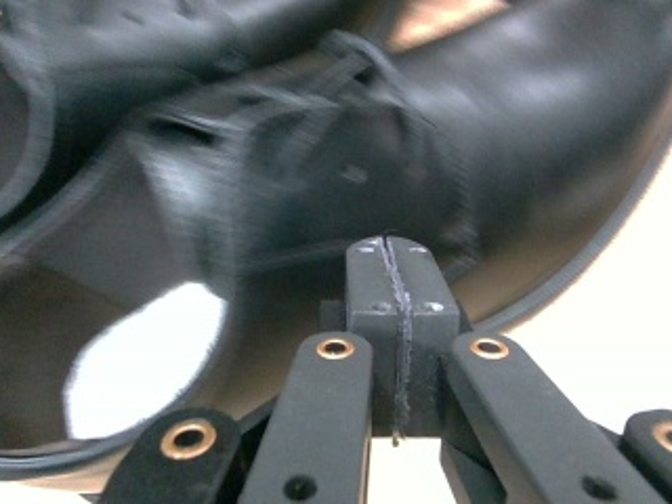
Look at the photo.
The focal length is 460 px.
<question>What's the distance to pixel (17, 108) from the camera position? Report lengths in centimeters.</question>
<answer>About 19.1 centimeters.</answer>
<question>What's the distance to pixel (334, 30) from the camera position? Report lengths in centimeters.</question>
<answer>About 20.9 centimeters.</answer>
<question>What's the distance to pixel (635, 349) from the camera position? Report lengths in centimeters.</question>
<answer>About 15.2 centimeters.</answer>
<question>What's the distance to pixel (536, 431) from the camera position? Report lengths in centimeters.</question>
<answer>About 5.3 centimeters.</answer>
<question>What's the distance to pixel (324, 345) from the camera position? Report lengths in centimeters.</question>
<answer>About 7.3 centimeters.</answer>
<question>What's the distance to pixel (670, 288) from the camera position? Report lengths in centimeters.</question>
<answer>About 15.6 centimeters.</answer>
